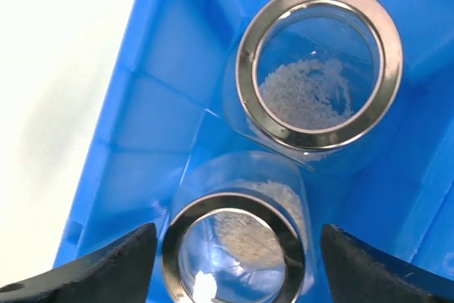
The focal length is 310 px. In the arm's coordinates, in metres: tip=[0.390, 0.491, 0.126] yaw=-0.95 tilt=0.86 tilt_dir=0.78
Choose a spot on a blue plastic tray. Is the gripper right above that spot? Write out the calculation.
Blue plastic tray: pixel (141, 104)
Spot straight below the gripper: (238, 229)
Error right in the picture ≈ -0.047 m
Error up in the picture ≈ 0.061 m
Picture right, in the arm's axes = (cos(yaw), sin(yaw)) = (cos(-0.95), sin(-0.95)) = (0.582, -0.813)
Picture up, in the arm's axes = (-sin(yaw), cos(yaw)) = (0.813, 0.582)
Move = error right × picture right + error up × picture up = -0.047 × (0.582, -0.813) + 0.061 × (0.813, 0.582) = (0.022, 0.074) m
New position = tip + move = (0.390, 0.491) + (0.022, 0.074) = (0.412, 0.565) m
Length of the move = √(0.022² + 0.074²) = 0.077 m
Lined up (within 0.02 m)? 0.077 ≥ 0.02, so no
